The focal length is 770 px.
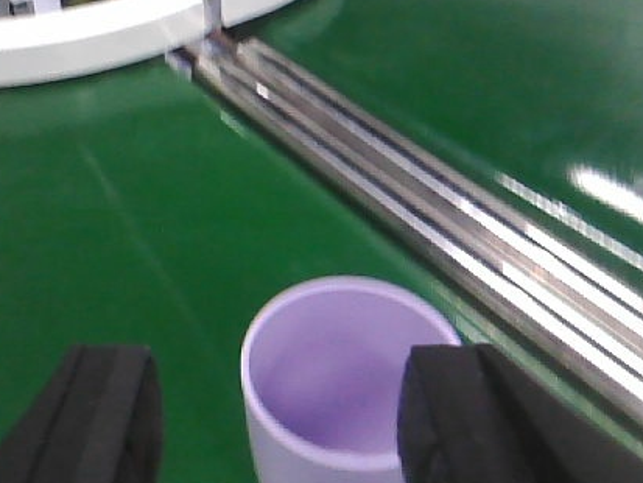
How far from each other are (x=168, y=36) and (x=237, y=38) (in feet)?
0.207

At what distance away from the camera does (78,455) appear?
0.297ft

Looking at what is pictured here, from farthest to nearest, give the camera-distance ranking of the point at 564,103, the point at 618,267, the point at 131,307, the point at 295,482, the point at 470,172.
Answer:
the point at 564,103
the point at 470,172
the point at 618,267
the point at 131,307
the point at 295,482

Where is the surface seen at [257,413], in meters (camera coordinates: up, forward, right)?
(-0.055, 0.250, -0.021)

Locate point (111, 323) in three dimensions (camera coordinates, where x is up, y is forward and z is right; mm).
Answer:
(-43, 406, -111)

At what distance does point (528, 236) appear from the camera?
468mm

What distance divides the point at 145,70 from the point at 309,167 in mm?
168

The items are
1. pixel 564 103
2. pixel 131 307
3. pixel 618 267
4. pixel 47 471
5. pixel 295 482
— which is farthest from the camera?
pixel 564 103

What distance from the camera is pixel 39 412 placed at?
0.322ft

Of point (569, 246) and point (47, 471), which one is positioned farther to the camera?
point (569, 246)

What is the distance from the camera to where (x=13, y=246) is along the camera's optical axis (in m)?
0.442

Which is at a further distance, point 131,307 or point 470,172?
point 470,172

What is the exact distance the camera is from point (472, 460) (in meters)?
0.093

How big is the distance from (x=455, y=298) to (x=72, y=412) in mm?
349

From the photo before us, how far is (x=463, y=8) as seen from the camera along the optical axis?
674 millimetres

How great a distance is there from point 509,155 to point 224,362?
0.250 meters

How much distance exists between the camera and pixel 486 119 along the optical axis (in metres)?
0.553

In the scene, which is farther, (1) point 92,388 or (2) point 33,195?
(2) point 33,195

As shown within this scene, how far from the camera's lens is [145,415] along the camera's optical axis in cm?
10.6

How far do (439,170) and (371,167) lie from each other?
4.5cm

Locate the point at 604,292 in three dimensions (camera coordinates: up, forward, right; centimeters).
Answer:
(-2.7, 43.8, 15.5)

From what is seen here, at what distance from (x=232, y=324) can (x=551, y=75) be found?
1.112ft

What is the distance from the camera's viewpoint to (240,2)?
62.0cm
